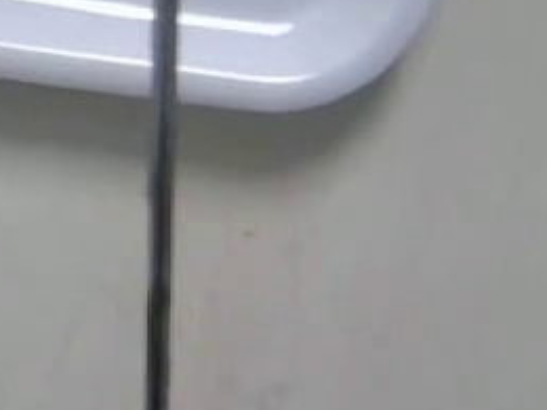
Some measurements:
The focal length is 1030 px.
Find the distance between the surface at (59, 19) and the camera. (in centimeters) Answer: The distance from the camera to the surface at (59, 19) comes out to 19.7 cm.
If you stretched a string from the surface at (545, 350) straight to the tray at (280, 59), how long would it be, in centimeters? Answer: Taking depth into account, the surface at (545, 350) and the tray at (280, 59) are 8.5 cm apart.
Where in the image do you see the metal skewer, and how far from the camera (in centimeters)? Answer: (158, 207), 20.8 cm
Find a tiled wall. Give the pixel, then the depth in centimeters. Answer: This image doesn't seem to have a tiled wall in it.
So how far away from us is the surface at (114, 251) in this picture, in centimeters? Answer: The distance from the camera to the surface at (114, 251) comes out to 21.0 cm.
